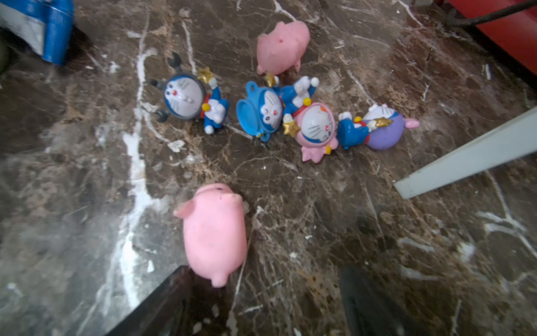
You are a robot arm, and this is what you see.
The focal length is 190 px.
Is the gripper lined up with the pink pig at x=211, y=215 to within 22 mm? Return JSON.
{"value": false}
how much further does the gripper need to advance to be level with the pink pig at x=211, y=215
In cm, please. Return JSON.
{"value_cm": 1.0}
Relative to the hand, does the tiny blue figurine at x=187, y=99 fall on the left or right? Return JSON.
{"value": "left"}
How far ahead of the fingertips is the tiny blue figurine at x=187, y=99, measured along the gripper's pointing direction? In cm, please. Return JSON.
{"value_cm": 6.3}
